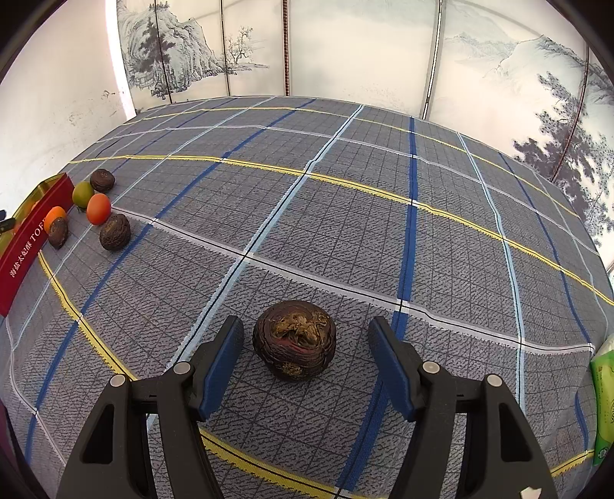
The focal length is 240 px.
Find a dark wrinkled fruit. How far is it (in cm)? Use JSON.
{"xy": [295, 335], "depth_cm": 9.7}
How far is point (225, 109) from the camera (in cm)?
40.1
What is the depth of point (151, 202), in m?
0.200
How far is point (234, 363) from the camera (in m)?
0.096
